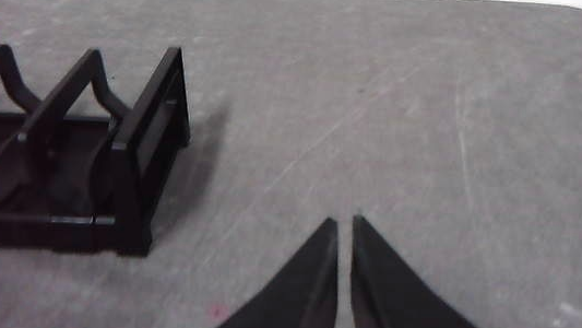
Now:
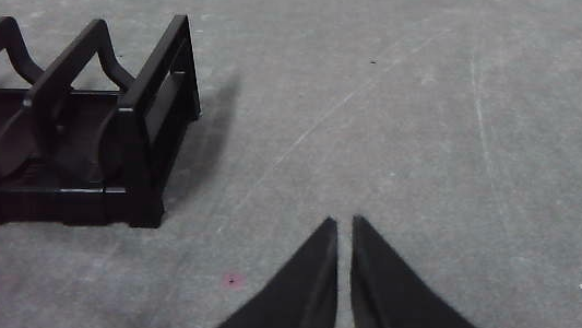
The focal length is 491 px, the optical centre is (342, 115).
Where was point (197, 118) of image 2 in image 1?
[186, 145]
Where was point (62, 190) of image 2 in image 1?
[54, 220]
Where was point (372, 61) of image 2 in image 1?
[360, 90]
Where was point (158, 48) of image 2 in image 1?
[152, 80]
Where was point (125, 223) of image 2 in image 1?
[113, 252]
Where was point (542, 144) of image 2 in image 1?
[521, 179]
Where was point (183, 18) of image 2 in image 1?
[177, 49]
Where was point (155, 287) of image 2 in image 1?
[142, 318]
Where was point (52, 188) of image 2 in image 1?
[43, 216]
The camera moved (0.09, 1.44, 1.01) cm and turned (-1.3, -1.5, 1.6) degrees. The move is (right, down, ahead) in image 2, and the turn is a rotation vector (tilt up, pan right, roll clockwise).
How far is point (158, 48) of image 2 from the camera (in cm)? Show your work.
Same point in image 1: (152, 80)
Lens distortion: small
Without the rotation = (152, 80) rotated by (1.3, 1.5, -1.6) degrees = (165, 74)
Shift in y = 74 - 48 = 26 px
Pixels from centre = 74 - 115 = -41 px
Depth = (focal length * move down - pixels from centre * move ahead) / shift = (491 * 1.44 - (-41) * 1.01) / 26 = (707.04 - (-41.41)) / 26 = 748.45 / 26 = 28.8 cm
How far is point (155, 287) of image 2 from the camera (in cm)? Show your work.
Same point in image 1: (142, 318)
Lens distortion: small
Without the rotation = (142, 318) rotated by (1.3, 1.5, -1.6) degrees = (164, 308)
Shift in y = 308 - 287 = 21 px
Pixels from centre = 308 - 115 = 193 px
Depth = (focal length * move down - pixels from centre * move ahead) / shift = (491 * 1.44 - 193 * 1.01) / 21 = (707.04 - 194.93) / 21 = 512.11 / 21 = 24.4 cm
